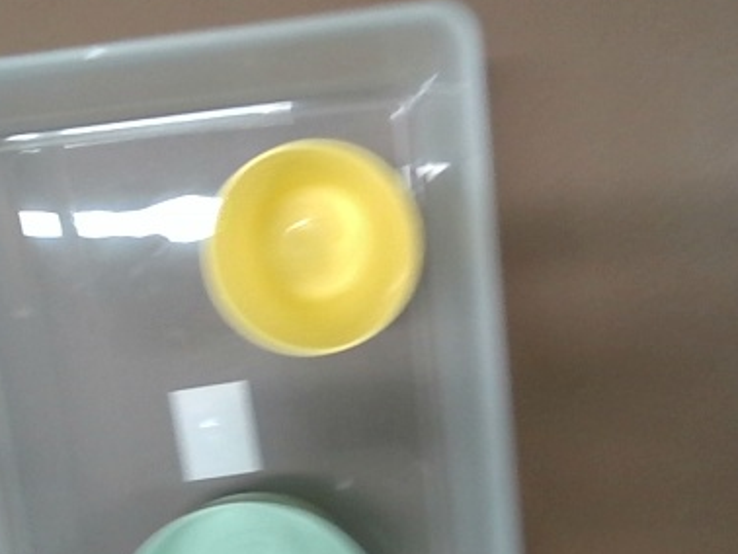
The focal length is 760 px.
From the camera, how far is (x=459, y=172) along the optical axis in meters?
0.277

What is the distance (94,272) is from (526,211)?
207mm

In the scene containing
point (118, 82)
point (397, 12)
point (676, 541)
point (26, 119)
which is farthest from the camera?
point (676, 541)

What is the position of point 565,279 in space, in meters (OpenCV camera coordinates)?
(0.092, 0.002, 0.368)

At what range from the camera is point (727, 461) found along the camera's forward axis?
1.235ft

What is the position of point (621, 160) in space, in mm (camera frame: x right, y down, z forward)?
(117, -54, 365)

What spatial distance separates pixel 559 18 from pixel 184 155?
0.603 feet

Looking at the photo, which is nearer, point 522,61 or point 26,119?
point 26,119

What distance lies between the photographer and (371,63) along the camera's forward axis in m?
0.309

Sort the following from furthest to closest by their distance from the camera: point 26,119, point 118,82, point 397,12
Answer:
point 26,119
point 118,82
point 397,12

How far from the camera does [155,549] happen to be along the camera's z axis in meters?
0.335

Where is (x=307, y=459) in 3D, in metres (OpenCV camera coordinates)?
(-0.031, 0.090, 0.368)

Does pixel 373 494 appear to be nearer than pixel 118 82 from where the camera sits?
No

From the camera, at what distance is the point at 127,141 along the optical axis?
0.352 m

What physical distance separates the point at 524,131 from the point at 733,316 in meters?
0.134

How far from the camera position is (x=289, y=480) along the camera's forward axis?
0.368m

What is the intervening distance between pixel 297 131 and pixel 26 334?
0.164m

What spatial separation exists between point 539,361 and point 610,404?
0.041 meters

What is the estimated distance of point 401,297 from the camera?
10.83 inches

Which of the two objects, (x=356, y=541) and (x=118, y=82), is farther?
(x=356, y=541)

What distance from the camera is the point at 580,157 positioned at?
36.4 centimetres

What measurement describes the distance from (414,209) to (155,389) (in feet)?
0.500

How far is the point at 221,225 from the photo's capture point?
28.1cm
